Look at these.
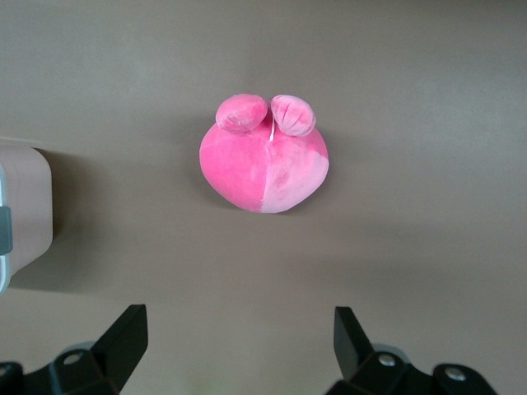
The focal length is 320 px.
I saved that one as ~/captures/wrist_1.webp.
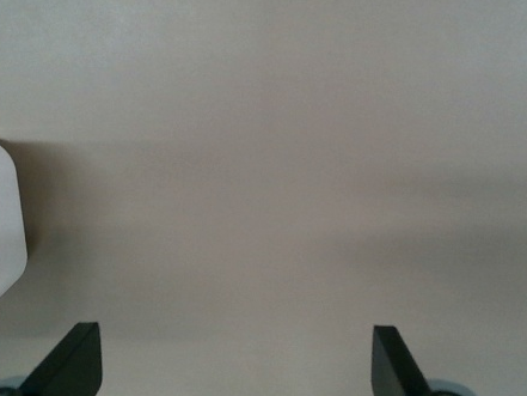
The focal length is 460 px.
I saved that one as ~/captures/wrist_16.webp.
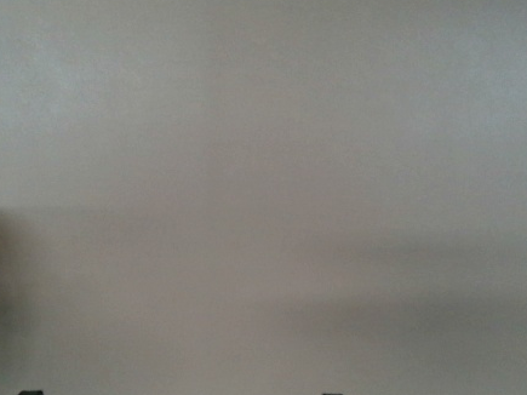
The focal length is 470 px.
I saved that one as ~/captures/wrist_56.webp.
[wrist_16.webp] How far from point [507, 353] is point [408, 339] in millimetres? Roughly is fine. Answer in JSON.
{"estimate_mm": 134}
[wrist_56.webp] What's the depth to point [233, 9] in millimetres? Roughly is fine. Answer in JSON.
{"estimate_mm": 534}
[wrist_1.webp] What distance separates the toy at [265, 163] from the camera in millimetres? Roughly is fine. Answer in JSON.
{"estimate_mm": 392}
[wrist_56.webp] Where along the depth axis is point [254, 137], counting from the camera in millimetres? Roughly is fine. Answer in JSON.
{"estimate_mm": 553}
